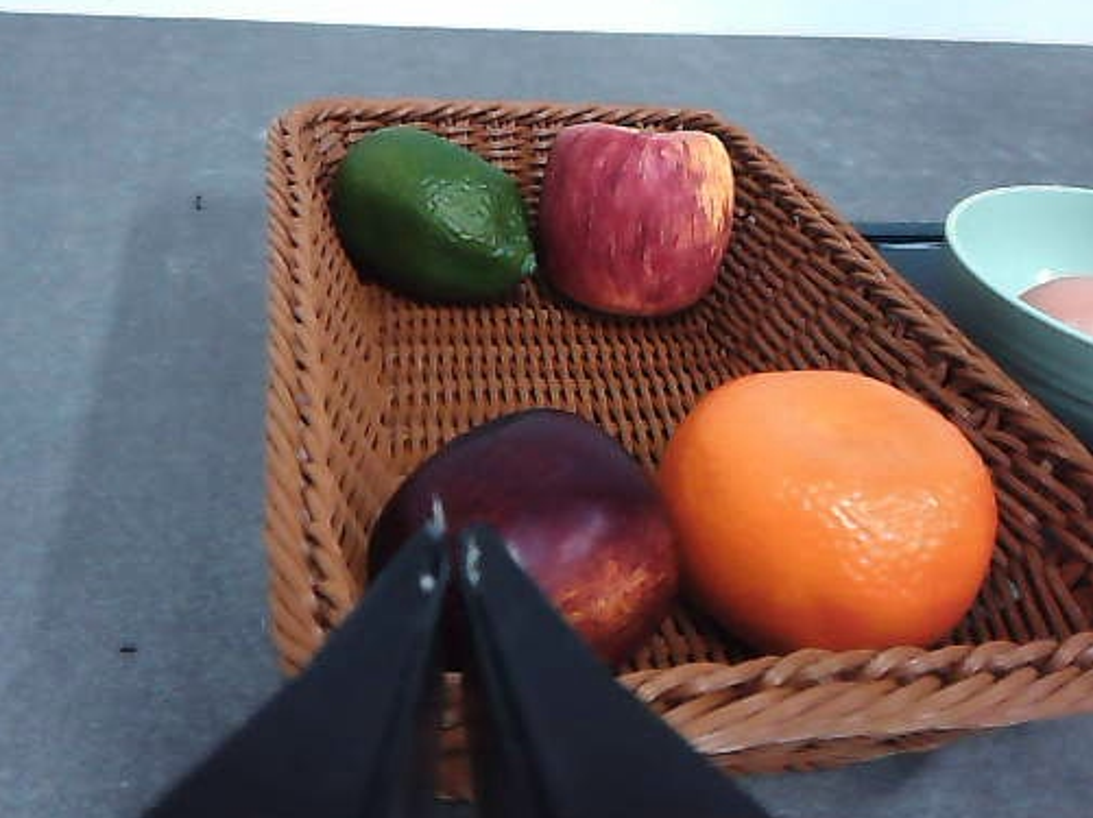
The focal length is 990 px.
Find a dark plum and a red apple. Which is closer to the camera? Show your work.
Dark plum: pixel (535, 524), depth ≈ 20.2 cm
Red apple: pixel (638, 217), depth ≈ 33.8 cm
Depths: 20.2 < 33.8
Answer: dark plum
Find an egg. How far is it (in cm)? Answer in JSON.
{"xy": [1091, 306], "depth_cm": 38.8}
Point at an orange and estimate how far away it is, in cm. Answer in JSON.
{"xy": [827, 507], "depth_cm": 21.6}
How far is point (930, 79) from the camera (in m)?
0.712
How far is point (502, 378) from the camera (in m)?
0.342
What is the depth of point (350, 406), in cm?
28.1
